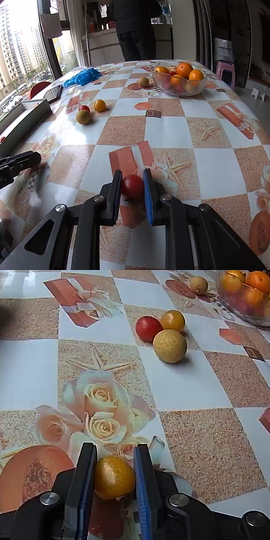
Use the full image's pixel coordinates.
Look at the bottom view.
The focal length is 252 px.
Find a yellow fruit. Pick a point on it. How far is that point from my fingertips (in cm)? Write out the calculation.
Where the fingertips would meet: at (115, 452), depth ~ 13.1 cm
Yellow fruit: at (173, 321), depth ~ 21.2 cm
Forward = object depth - fingertip depth = 21.2 - 13.1 = 8.1 cm
Right of the fingertips ~ 5.1 cm
Down from the fingertips ~ -9.3 cm
Distance = sqrt(forward**2 + right**2 + down**2) = sqrt(8.1**2 + 5.1**2 + (-9.3)**2) = 13.3 cm
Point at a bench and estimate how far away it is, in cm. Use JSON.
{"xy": [235, 378], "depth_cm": 20.3}
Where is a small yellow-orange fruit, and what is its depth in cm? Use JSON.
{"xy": [114, 476], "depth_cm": 10.7}
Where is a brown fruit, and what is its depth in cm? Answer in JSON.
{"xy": [169, 345], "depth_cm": 18.0}
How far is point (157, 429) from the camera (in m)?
0.150
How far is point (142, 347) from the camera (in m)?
0.201
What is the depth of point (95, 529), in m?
0.103
